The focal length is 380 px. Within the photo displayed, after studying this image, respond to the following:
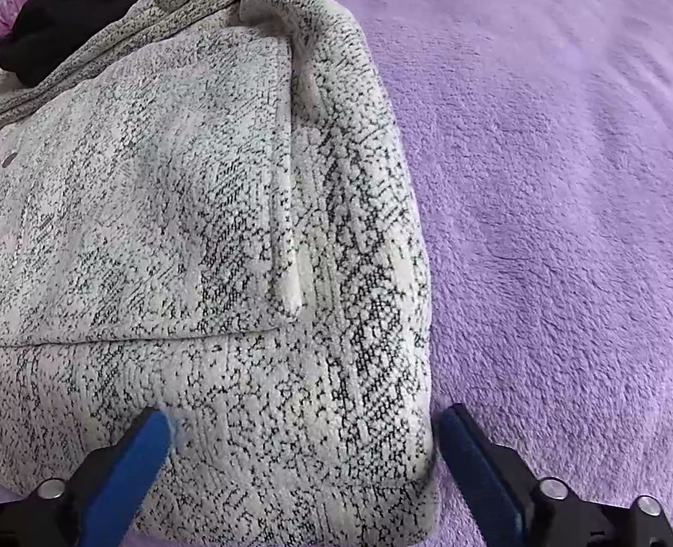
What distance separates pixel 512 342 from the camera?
0.113 metres

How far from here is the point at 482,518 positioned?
7.3cm

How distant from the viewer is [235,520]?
101mm

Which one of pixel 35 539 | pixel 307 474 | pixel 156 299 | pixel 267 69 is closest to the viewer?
pixel 35 539

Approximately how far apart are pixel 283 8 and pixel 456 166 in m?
0.137

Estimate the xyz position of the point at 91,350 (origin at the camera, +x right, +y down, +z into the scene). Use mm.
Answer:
(-95, 28, 125)

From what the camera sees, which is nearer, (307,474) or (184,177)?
(307,474)

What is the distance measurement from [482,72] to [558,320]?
139 millimetres

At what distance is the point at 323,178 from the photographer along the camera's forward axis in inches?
5.00

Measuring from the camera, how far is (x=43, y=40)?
20.9 centimetres

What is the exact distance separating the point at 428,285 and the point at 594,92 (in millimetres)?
173

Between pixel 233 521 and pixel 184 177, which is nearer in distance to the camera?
pixel 233 521

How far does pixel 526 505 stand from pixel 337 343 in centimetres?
6.6

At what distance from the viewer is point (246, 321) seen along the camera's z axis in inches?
4.52

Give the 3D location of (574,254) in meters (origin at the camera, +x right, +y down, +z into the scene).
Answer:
(0.088, -0.009, 0.122)

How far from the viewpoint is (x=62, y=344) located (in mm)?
129

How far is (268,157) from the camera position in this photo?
0.452ft

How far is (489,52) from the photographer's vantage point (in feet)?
0.614

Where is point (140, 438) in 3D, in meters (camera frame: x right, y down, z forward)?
(-0.052, 0.043, 0.085)

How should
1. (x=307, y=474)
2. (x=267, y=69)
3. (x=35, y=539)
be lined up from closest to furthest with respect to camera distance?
(x=35, y=539)
(x=307, y=474)
(x=267, y=69)

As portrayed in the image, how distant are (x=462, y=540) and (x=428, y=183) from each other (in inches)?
5.21

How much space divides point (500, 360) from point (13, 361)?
0.205 metres
